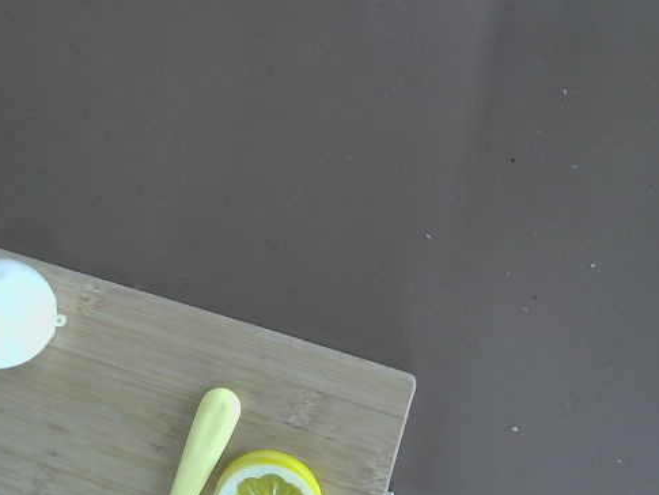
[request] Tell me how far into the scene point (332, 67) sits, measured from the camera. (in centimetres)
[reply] 34 cm
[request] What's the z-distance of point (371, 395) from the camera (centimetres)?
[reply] 33 cm
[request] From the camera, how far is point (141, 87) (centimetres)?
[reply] 36 cm
